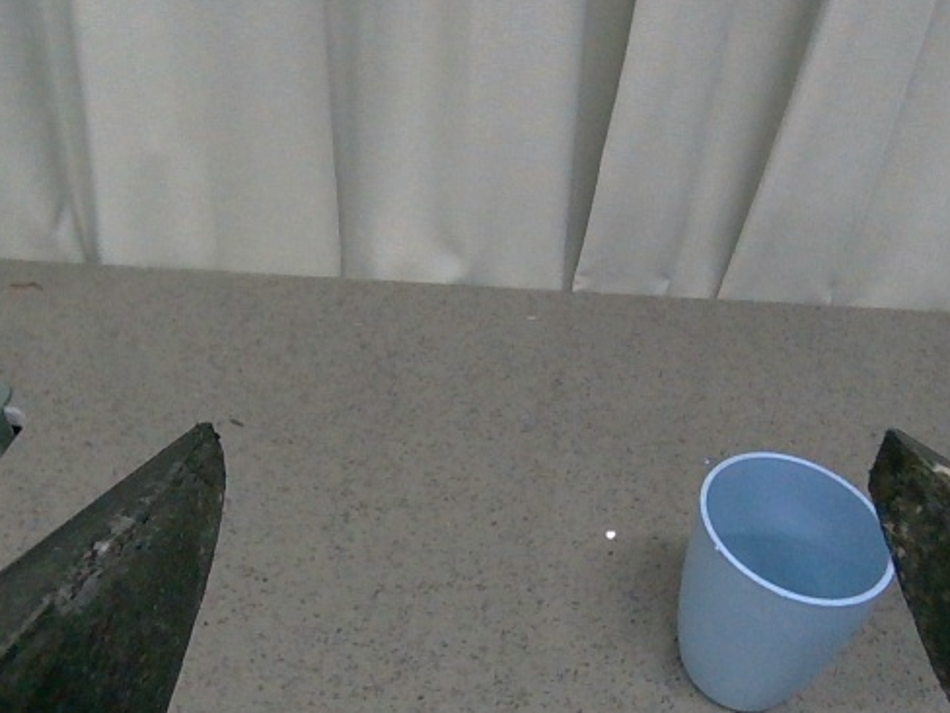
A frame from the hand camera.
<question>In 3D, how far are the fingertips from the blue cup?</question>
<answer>Approximately 12.9 in.</answer>
